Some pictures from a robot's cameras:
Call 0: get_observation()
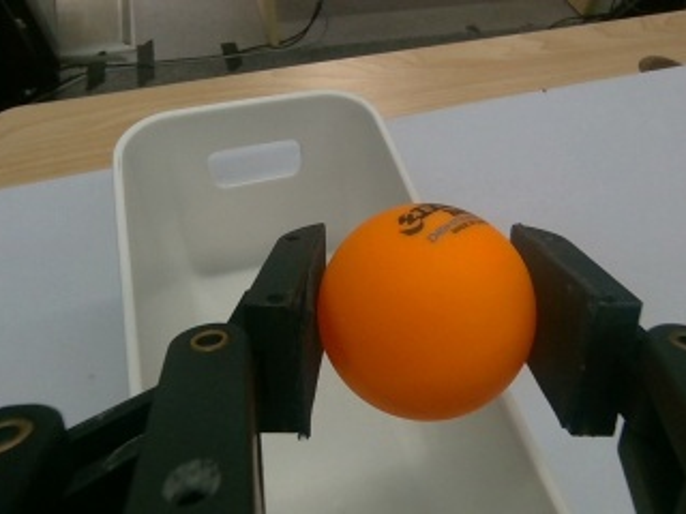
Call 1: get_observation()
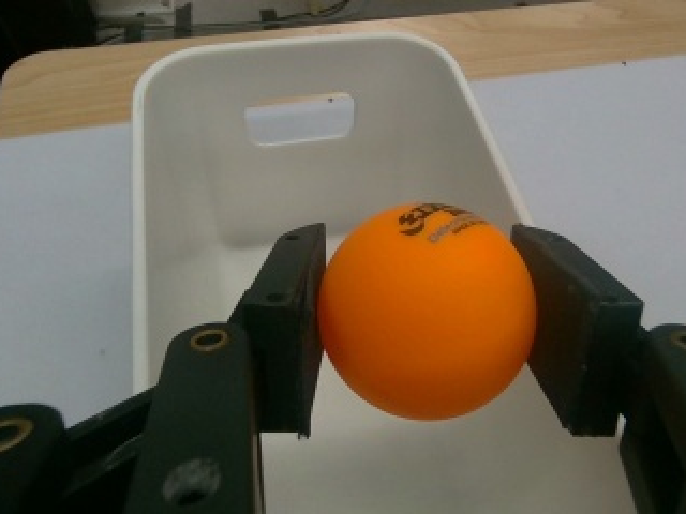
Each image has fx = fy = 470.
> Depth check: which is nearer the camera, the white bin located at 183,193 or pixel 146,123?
pixel 146,123
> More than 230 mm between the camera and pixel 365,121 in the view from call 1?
no
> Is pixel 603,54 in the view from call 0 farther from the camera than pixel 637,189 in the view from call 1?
yes
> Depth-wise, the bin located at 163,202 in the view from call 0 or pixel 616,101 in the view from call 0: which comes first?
the bin located at 163,202 in the view from call 0
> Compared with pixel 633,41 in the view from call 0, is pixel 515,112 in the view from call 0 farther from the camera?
no
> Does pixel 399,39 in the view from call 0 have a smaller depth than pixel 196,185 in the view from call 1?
no
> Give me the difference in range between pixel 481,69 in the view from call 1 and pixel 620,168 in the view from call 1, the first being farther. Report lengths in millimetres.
75 mm
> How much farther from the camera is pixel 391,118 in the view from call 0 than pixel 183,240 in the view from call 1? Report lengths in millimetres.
200 mm
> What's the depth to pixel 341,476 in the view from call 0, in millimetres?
201 mm
